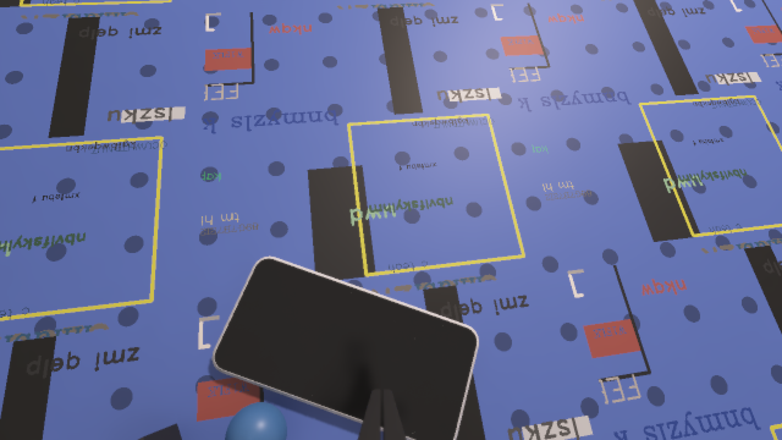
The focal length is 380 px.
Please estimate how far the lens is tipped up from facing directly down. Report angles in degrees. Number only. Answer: 20
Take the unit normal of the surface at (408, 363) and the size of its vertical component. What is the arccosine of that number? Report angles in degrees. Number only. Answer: 0
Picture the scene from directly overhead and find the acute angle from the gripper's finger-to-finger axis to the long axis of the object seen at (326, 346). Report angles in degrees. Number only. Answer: 19
